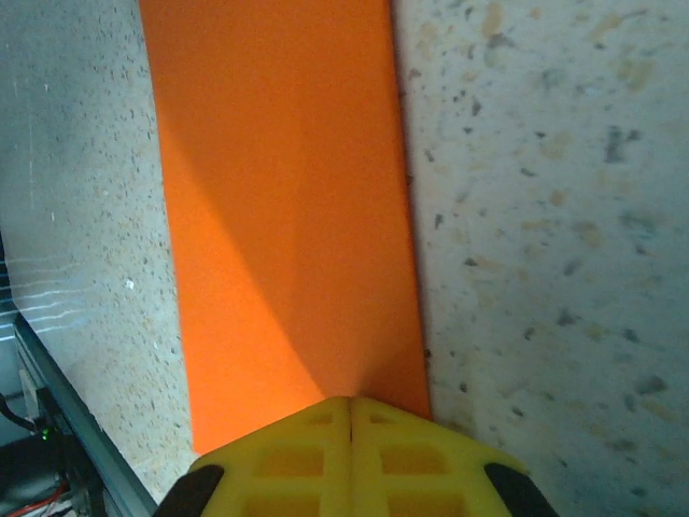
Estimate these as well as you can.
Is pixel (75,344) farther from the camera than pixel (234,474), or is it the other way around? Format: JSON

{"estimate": "pixel (75,344)"}

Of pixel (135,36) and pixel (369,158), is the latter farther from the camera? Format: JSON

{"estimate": false}

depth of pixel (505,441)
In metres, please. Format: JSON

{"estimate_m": 0.070}

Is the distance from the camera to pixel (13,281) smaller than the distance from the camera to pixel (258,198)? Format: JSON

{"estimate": false}

